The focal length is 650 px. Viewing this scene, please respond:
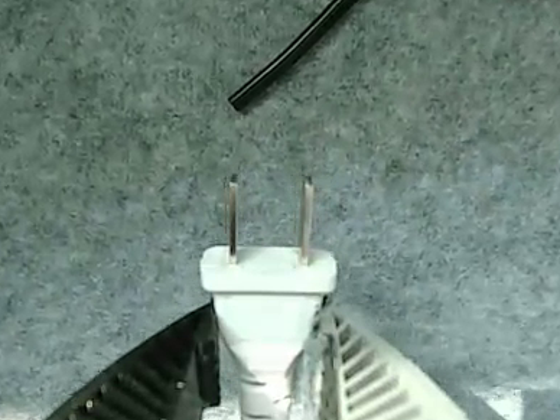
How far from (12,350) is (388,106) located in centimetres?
12.3

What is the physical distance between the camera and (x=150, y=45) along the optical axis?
0.170 m

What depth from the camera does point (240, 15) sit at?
0.168 meters

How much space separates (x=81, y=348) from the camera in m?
0.180

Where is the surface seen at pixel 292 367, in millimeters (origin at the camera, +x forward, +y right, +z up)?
(119, 2, -29)

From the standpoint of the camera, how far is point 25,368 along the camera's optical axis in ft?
0.595

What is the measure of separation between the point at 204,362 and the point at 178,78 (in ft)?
0.276

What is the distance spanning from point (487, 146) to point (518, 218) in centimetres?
2.0

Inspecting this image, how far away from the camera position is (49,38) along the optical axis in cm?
17.1

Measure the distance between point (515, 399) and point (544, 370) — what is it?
1.1 cm

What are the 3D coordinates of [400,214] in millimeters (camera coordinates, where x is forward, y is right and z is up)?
(170, 31, -1)

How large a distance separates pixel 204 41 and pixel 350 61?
0.124 ft

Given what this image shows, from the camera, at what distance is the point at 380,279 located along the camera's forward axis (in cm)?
17.2

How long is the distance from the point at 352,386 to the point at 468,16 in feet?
0.343

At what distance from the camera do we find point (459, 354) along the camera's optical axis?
6.82 inches

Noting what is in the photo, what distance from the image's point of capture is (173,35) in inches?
6.66

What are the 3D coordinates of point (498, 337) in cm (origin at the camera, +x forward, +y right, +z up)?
(17.2, 5.7, -3.3)

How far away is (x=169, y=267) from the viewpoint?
0.176 metres
